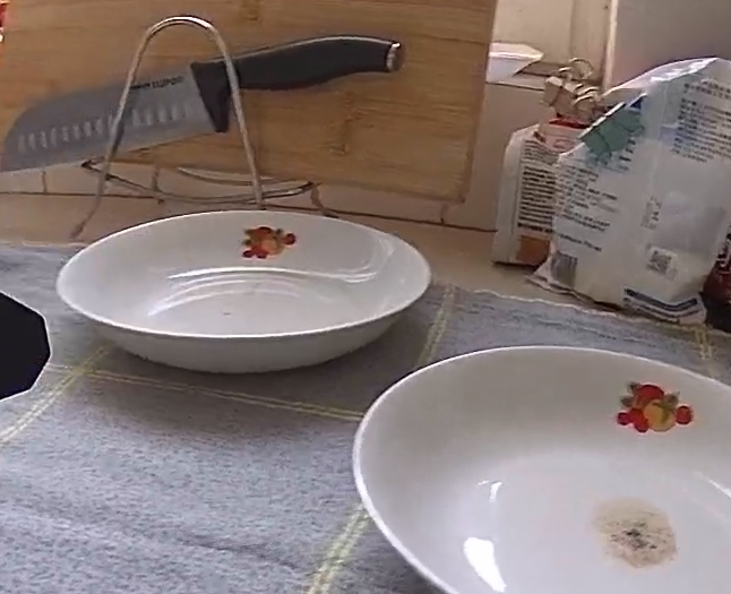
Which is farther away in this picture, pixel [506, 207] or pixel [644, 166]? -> Pixel [506, 207].
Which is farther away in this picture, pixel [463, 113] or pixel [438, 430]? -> Pixel [463, 113].
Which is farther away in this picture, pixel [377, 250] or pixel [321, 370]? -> Pixel [377, 250].
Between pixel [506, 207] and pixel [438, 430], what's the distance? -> 25.5 cm.
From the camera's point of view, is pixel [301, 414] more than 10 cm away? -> Yes.
